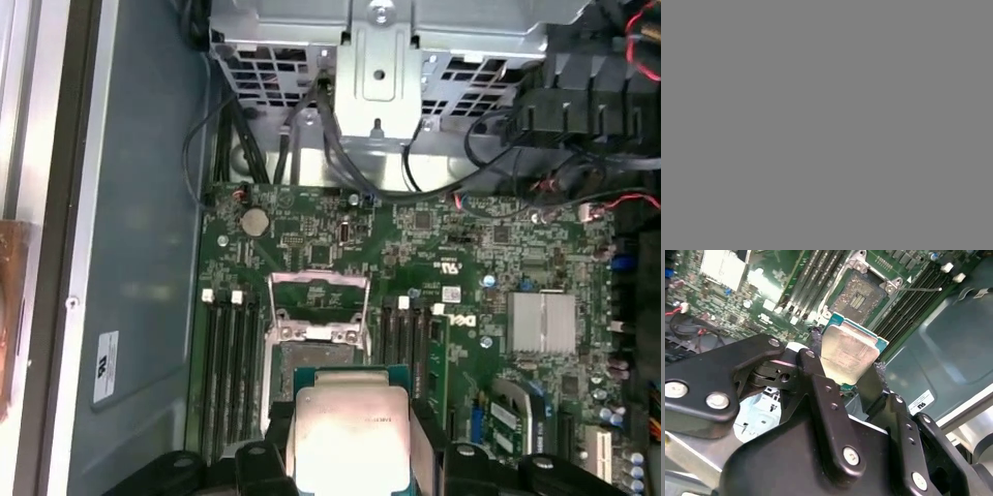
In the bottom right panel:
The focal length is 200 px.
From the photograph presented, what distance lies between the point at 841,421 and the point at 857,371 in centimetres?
8.5

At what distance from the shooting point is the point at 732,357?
0.262ft

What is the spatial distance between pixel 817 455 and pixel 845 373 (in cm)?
9.7

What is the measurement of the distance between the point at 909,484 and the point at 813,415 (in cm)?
3.8

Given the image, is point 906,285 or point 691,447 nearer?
point 691,447

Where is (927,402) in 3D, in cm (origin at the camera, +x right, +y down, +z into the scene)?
(10.1, 3.1, 20.5)

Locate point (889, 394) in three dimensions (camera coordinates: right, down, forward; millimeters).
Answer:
(37, 14, 123)

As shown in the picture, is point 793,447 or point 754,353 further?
point 754,353

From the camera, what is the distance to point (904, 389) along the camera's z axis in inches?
9.73

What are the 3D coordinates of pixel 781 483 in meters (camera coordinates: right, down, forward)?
(-0.012, 0.029, 0.052)

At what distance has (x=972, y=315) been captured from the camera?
21.1cm

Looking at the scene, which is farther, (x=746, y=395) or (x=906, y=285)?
(x=906, y=285)

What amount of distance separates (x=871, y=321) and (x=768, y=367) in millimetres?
208

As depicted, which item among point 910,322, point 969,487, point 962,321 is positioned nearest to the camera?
point 969,487

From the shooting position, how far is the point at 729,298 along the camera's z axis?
266 millimetres

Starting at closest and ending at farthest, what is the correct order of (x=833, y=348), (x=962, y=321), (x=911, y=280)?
1. (x=833, y=348)
2. (x=962, y=321)
3. (x=911, y=280)

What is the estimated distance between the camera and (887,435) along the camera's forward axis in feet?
0.298

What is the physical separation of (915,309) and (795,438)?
254 mm

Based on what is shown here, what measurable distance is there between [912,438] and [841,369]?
7.9 cm

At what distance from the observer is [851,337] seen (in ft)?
0.451

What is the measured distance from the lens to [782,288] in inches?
10.12

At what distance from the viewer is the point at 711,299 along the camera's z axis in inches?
10.57

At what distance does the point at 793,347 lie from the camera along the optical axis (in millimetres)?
119
